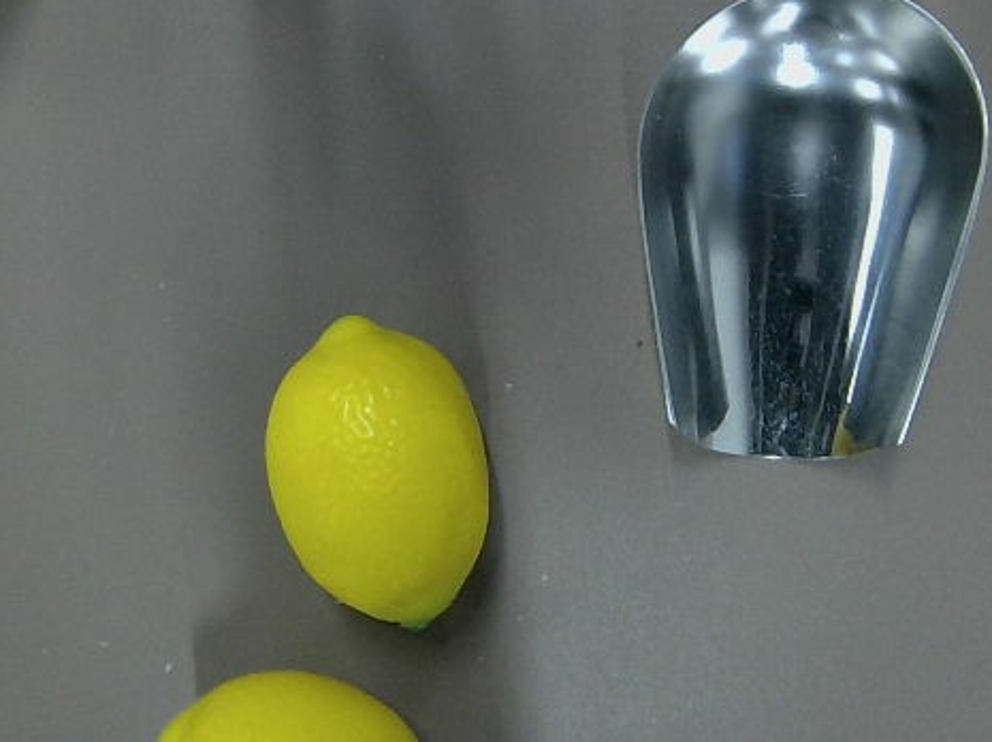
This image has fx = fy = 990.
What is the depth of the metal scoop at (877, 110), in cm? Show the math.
True span: about 9.1 cm
Edges: (677, 53), (987, 142)
Span in pixels = sqrt((987 - 677)^2 + (142 - 53)^2) = 323 px
Distance from the camera = focal length * true span / span in pixels = 990 * 9.1 / 323 = 27.9 cm
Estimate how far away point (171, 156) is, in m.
0.350
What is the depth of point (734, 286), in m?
0.300
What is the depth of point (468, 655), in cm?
33.3
